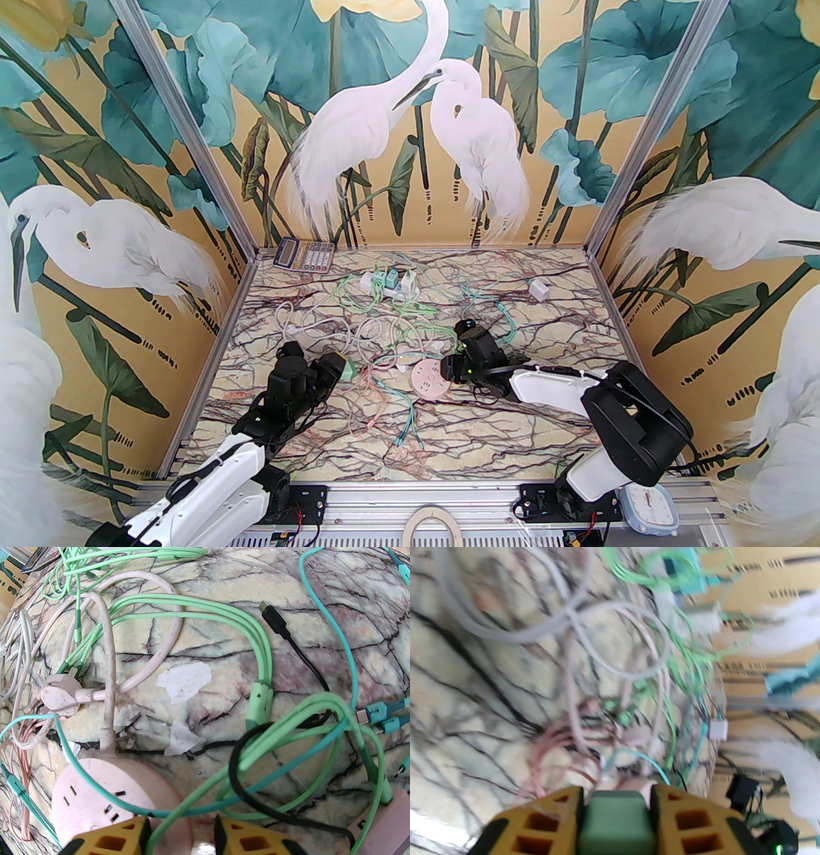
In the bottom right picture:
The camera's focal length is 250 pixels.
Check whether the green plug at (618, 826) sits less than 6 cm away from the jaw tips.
yes
